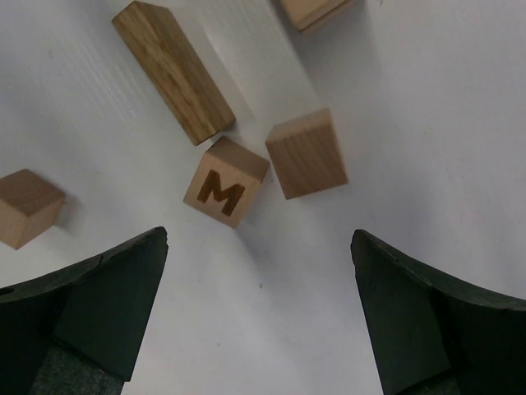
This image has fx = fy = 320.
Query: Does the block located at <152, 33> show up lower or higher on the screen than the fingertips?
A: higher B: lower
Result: A
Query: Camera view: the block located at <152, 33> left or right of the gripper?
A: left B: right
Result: A
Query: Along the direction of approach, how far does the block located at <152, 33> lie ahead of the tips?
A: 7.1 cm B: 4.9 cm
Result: B
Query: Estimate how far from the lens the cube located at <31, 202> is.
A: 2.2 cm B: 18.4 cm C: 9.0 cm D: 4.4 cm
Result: B
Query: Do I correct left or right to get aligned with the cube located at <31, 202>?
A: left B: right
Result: A
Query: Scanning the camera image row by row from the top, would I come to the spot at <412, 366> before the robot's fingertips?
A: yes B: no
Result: B
